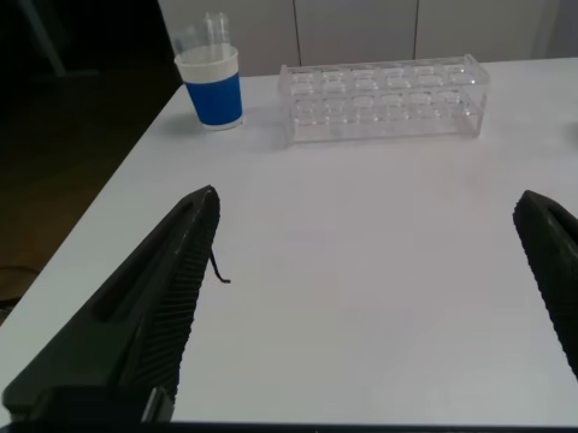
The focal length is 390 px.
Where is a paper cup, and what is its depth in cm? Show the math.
Position in the image: (210, 76)
Opposite edges: (205, 46), (211, 128)
Size in pixels = √((211 - 205)² + (128 - 46)²) = 82 px
Physical size ≈ 10.3 cm
Distance = focal length · physical size / size in pixels = 390 · 10.3 / 82 = 49.0 cm
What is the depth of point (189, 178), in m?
0.437
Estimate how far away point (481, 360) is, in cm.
25.7
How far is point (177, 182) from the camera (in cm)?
43.4
